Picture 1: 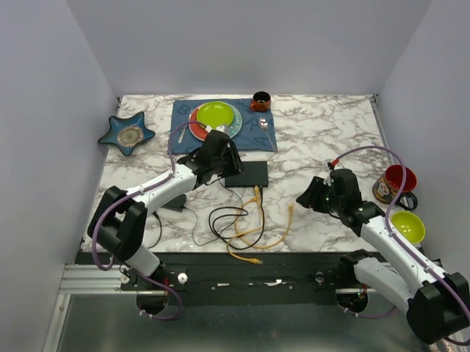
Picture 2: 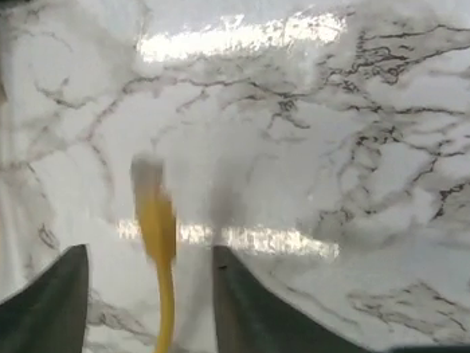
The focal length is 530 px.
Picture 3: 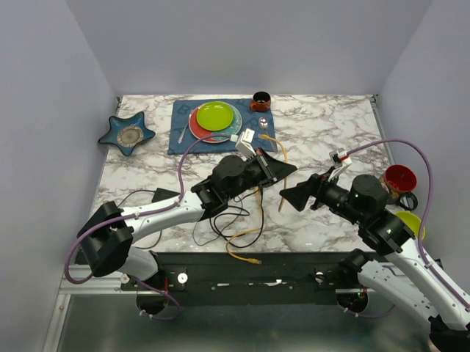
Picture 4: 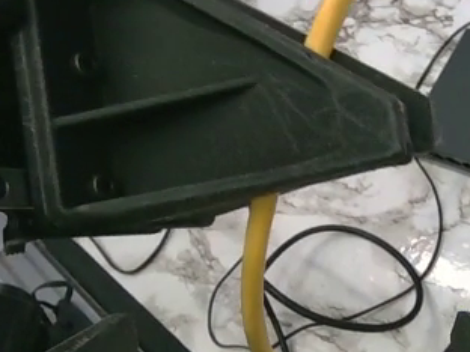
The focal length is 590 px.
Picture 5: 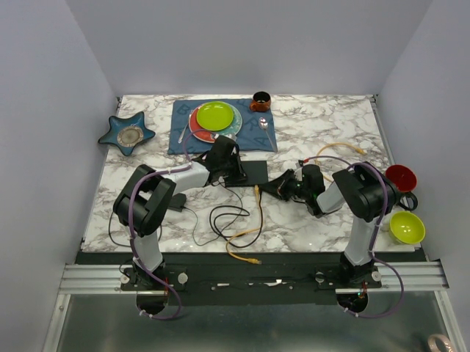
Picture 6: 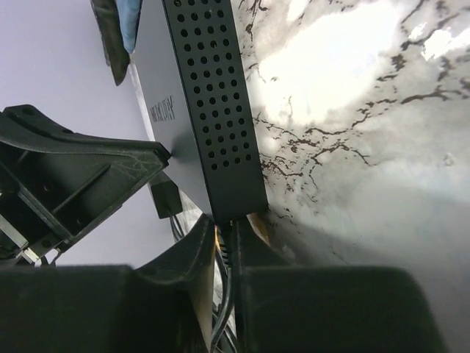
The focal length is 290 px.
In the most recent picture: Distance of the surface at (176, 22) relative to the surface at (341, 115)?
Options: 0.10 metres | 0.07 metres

0.07 metres

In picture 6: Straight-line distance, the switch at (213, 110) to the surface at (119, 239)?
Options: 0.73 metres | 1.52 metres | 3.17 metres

0.73 metres

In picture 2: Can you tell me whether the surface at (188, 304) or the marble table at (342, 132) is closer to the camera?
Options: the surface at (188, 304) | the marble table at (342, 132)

the marble table at (342, 132)

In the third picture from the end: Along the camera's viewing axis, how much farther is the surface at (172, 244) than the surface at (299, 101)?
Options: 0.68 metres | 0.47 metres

0.47 metres

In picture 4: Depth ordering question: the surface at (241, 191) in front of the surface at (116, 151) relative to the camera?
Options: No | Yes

Yes

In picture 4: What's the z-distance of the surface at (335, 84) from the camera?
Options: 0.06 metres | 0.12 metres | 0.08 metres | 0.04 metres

0.12 metres

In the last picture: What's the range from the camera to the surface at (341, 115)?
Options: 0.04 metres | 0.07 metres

0.07 metres

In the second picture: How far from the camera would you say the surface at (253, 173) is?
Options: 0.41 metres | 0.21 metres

0.21 metres

